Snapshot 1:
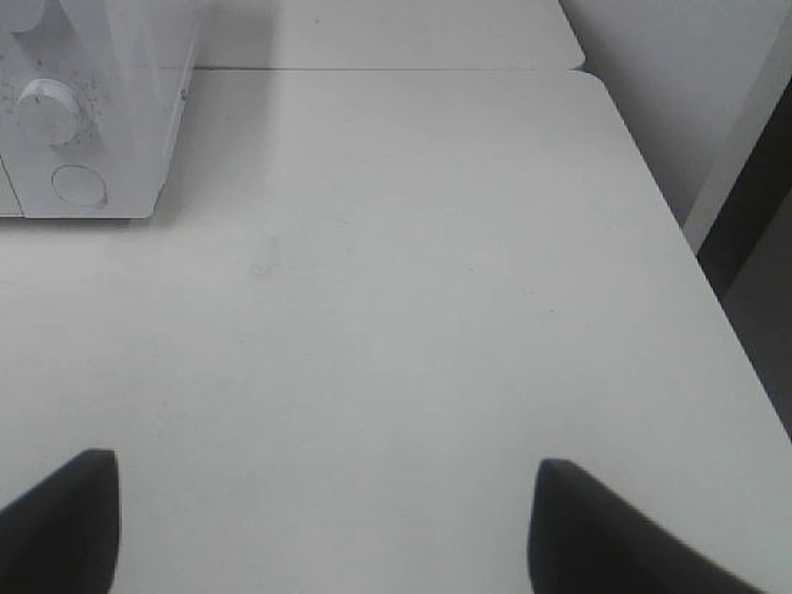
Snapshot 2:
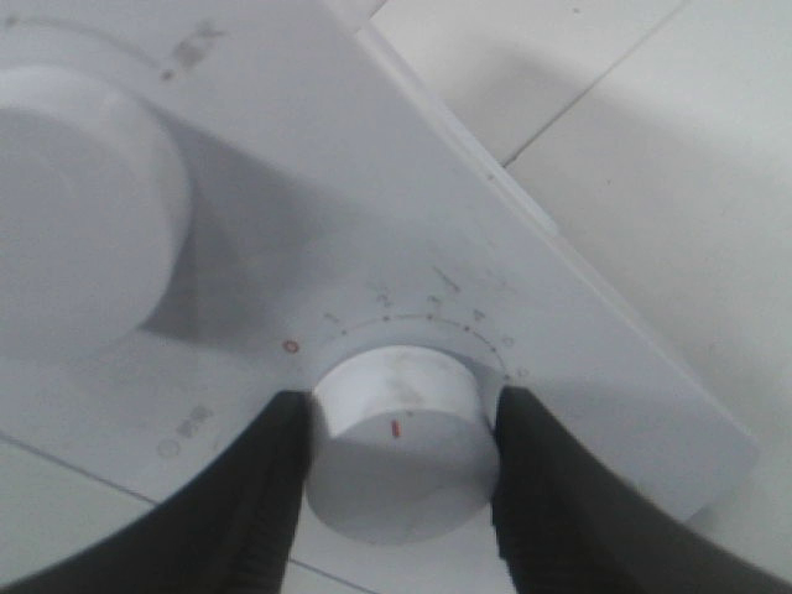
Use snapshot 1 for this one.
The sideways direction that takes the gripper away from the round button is right.
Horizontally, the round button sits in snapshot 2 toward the left.
